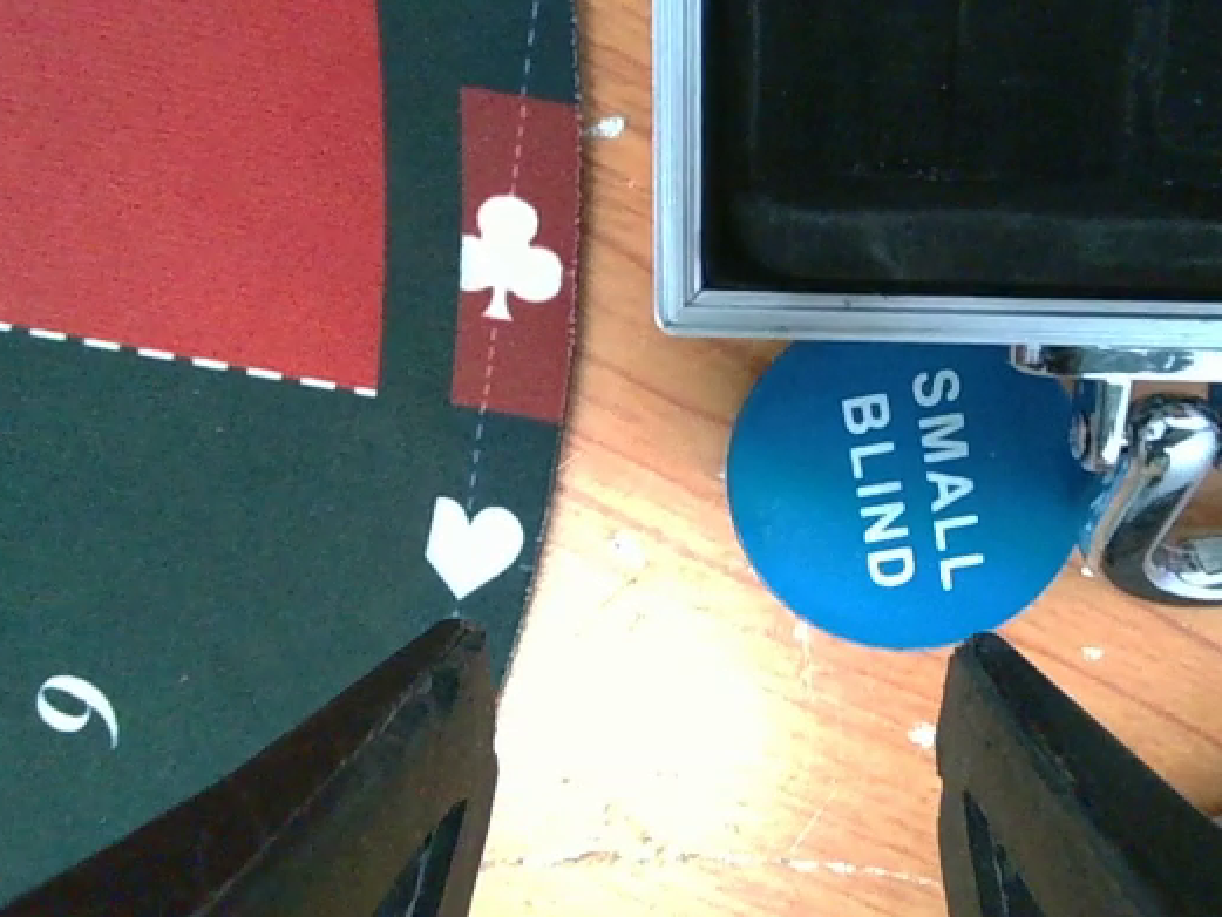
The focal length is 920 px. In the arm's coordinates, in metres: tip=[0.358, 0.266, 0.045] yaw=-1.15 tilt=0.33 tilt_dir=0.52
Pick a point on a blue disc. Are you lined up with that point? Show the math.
Blue disc: pixel (906, 484)
Going straight down, the gripper lands at: (737, 554)
Gap right in the image ≈ 0.023 m
Gap up in the image ≈ 0.010 m
Image right, in the arm's axes = (cos(yaw), sin(yaw)) = (cos(-1.15), sin(-1.15)) = (0.408, -0.913)
Image up, in the arm's axes = (-sin(yaw), cos(yaw)) = (0.913, 0.408)
Move = gap right × image right + gap up × image up = 0.023 × (0.408, -0.913) + 0.010 × (0.913, 0.408) = (0.019, -0.017) m
Target = tip + move = (0.358, 0.266) + (0.019, -0.017) = (0.377, 0.249) m
Distance to move = √(0.019² + (-0.017)²) = 0.025 m
Lined up (within 0.02 m)? 0.025 ≥ 0.02, so no
